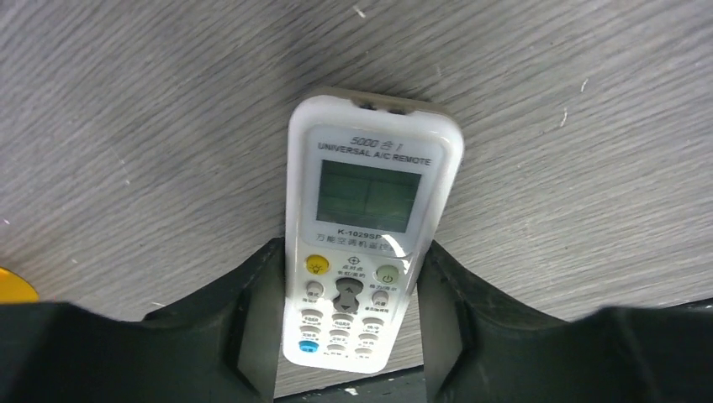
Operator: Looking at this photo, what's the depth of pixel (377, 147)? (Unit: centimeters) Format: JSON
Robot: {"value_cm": 9.9}
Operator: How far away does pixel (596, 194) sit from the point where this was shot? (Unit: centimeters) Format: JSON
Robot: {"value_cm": 13.1}
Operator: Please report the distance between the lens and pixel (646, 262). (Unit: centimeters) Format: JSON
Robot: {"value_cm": 14.9}
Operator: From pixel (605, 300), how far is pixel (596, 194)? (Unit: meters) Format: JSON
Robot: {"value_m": 0.064}
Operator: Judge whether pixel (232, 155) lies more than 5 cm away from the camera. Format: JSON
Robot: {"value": true}
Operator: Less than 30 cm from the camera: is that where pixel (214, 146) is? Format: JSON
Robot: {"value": true}
